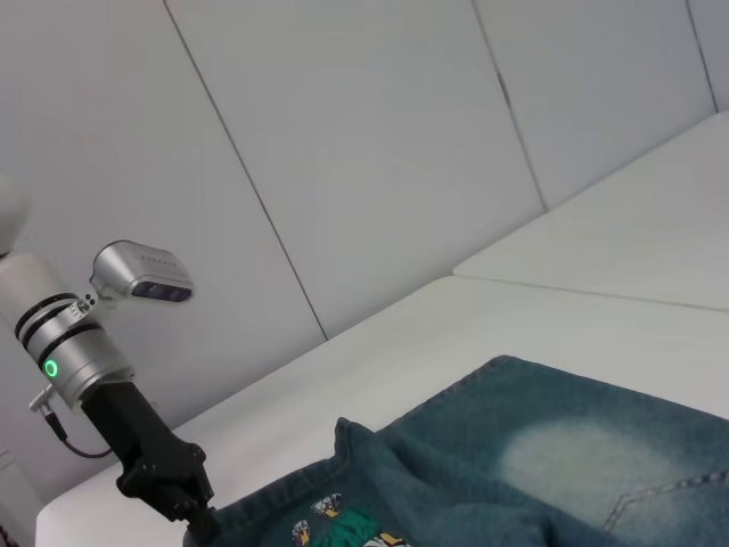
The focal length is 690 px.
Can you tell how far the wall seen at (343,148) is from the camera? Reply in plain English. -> Looks like 901 mm.
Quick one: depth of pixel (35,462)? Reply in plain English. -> Maybe 805 mm.
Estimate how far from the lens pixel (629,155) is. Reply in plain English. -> Estimated at 1080 mm.
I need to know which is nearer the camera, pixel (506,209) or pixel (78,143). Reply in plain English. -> Pretty sure it's pixel (78,143).
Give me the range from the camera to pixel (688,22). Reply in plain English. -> Estimated at 1080 mm.
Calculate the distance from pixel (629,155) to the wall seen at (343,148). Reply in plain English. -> The distance is about 473 mm.
